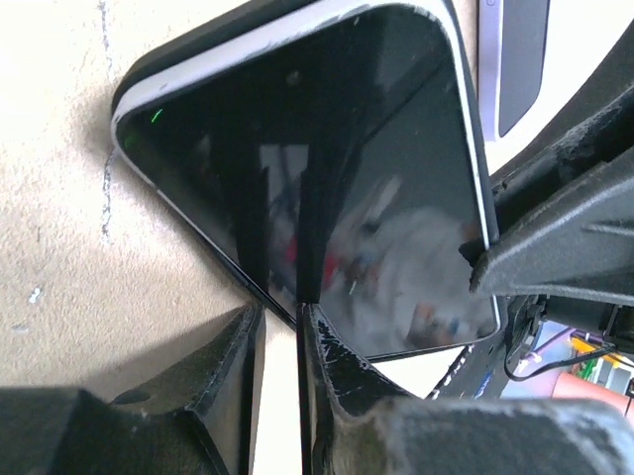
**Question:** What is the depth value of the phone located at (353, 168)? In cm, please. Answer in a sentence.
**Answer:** From the look of it, the phone located at (353, 168) is 10.1 centimeters from the camera.

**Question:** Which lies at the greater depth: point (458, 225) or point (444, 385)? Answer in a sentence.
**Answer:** Comparing point (444, 385) and point (458, 225), the more distant object is point (444, 385).

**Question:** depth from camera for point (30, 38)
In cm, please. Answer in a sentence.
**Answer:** Looking through the camera, point (30, 38) is about 8.2 centimeters away.

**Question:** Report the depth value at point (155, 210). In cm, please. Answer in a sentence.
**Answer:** The distance from the camera to point (155, 210) is 11.2 centimeters.

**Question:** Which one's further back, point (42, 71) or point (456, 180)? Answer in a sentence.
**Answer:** Between point (456, 180) and point (42, 71), the one that lies farther from the camera is point (456, 180).

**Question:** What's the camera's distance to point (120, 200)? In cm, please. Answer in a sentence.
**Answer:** The camera is separated from point (120, 200) by 10.4 centimeters.

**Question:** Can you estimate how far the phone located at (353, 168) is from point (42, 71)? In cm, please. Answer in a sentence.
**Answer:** Measured point to point, point (42, 71) and the phone located at (353, 168) are 6.9 centimeters apart.

